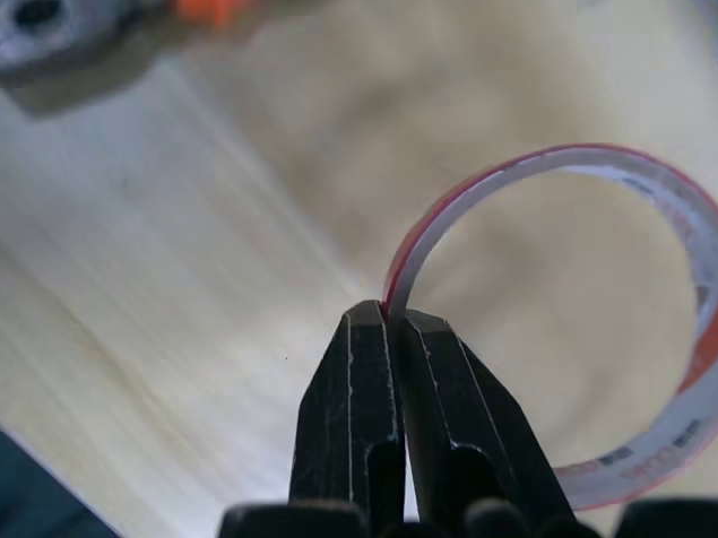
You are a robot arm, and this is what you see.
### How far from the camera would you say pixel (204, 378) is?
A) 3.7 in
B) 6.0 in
B)

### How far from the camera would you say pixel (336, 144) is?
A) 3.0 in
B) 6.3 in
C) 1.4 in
B)

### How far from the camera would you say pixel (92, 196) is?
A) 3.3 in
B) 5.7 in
B)

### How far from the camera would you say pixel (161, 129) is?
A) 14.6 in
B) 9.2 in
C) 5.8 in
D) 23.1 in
C)

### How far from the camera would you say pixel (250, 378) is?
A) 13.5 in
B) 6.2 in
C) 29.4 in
B)

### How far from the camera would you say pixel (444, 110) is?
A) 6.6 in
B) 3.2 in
A)

